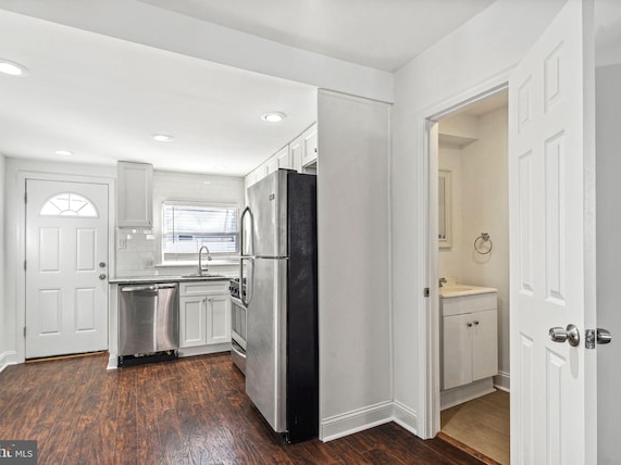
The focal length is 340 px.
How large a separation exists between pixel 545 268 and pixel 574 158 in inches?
18.1

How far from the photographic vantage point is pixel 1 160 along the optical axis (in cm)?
390

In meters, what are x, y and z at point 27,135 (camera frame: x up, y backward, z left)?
(0.93, -3.28, 2.70)

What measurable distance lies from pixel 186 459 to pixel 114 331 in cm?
222

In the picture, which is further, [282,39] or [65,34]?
[282,39]

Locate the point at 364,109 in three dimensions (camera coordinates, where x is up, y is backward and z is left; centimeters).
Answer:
(91, -254, -40)

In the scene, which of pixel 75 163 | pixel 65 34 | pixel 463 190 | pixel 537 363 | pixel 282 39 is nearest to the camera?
pixel 537 363

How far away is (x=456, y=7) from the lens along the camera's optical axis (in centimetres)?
190

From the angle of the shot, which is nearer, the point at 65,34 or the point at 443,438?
the point at 65,34

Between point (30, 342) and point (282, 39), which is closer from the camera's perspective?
point (282, 39)

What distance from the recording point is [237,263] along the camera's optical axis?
16.8 feet

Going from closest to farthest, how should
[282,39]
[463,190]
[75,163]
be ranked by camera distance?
[282,39]
[463,190]
[75,163]

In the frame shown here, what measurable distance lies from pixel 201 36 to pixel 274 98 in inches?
25.9

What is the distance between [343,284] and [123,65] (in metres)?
1.96

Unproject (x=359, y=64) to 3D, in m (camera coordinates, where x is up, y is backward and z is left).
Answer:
(1.22, -2.50, -0.36)

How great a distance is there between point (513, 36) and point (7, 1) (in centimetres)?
249

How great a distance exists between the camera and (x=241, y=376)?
3481 mm

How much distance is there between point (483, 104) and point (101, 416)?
13.4ft

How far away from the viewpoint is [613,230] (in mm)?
1473

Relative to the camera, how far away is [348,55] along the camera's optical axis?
2.38 meters

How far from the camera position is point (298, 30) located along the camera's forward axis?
82.0 inches

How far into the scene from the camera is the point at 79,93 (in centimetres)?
243

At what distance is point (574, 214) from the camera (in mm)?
1171
